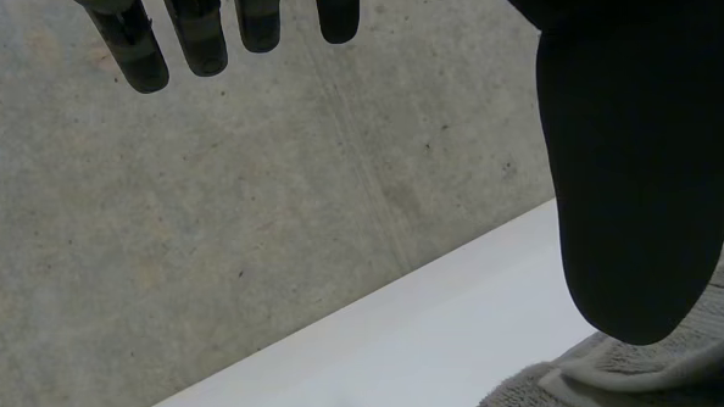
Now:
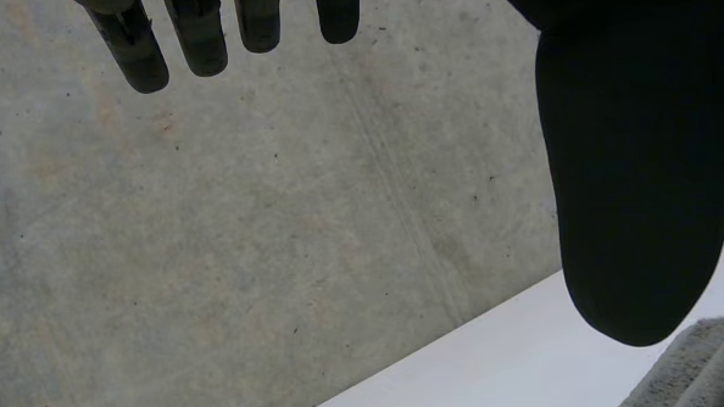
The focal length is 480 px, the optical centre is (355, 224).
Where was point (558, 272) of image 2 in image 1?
[508, 223]
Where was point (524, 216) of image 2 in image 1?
[476, 167]
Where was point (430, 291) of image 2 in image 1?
[379, 239]
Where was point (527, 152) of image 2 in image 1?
[481, 103]
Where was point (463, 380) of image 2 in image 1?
[404, 320]
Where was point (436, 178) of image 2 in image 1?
[389, 125]
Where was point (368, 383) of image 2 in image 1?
[314, 327]
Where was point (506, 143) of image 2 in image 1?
[461, 92]
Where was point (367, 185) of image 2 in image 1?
[318, 129]
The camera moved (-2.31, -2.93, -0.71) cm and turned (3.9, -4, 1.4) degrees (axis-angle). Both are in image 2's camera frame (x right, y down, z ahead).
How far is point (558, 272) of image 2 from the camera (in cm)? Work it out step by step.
Same point in image 1: (508, 223)
Lens distortion: small
Without the rotation = (508, 223) rotated by (-3.9, 4, -1.4) degrees = (546, 252)
Parallax in y = 252 - 272 = -20 px
Pixels from centre = 252 - 224 = 28 px
Depth = (focal length * move down - pixels from centre * move ahead) / parallax = (480 * (-2.93) - 28 * (-0.71)) / (-20) = (-1406.4 - (-19.88)) / (-20) = -1386.52 / (-20) = 69.3 cm
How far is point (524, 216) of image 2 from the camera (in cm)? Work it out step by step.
Same point in image 1: (476, 167)
Lens distortion: small
Without the rotation = (476, 167) rotated by (-3.9, 4, -1.4) degrees = (510, 196)
Parallax in y = 196 - 216 = -20 px
Pixels from centre = 196 - 224 = -28 px
Depth = (focal length * move down - pixels from centre * move ahead) / parallax = (480 * (-2.93) - (-28) * (-0.71)) / (-20) = (-1406.4 - 19.88) / (-20) = -1426.28 / (-20) = 71.3 cm
